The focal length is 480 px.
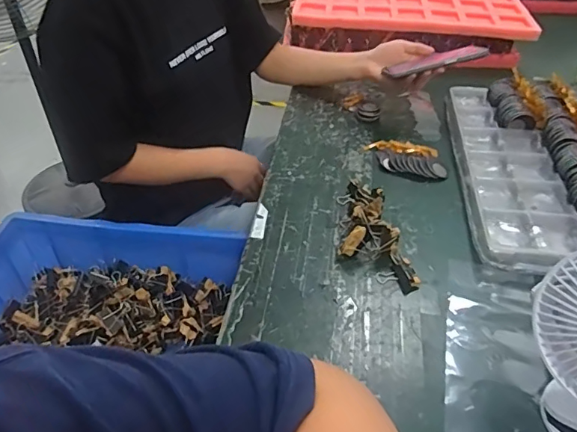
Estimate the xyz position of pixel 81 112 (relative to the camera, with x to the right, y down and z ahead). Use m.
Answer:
(-0.325, -0.162, 0.722)

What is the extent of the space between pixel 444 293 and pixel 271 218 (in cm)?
24.7

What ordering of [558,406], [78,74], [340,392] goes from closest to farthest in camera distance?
[340,392], [558,406], [78,74]

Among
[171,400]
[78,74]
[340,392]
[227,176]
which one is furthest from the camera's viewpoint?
[227,176]

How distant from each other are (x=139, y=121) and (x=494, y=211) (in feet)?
1.80

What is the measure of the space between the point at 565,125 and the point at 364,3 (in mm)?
527

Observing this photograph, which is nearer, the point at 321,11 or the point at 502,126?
the point at 502,126

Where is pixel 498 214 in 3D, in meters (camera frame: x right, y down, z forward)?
(0.281, -0.003, 0.662)

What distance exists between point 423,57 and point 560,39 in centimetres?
63.8

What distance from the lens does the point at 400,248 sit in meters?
0.64

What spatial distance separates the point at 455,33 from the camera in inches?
39.58

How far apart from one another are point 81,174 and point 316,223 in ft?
1.28

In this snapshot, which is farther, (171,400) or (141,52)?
(141,52)

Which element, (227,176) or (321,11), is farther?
(321,11)

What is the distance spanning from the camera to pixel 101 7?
0.68 m

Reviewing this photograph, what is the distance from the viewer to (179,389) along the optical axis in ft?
0.83

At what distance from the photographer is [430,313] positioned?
1.843 feet

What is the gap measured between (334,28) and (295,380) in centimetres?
90.4

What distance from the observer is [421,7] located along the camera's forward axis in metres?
1.05

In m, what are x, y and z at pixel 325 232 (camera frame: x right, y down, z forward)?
(0.051, 0.022, 0.660)

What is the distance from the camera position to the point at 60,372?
0.22 m

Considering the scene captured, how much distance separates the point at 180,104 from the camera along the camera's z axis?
0.78 meters

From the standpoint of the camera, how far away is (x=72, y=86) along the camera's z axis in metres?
0.71
